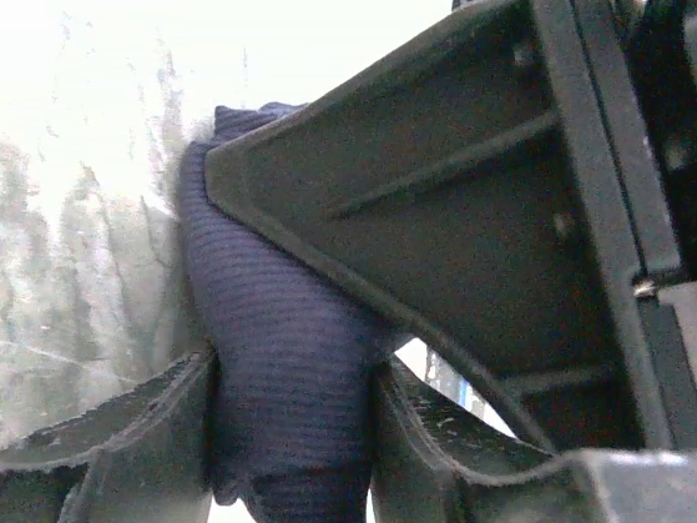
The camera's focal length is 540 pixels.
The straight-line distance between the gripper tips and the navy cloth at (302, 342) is 4.2 cm.
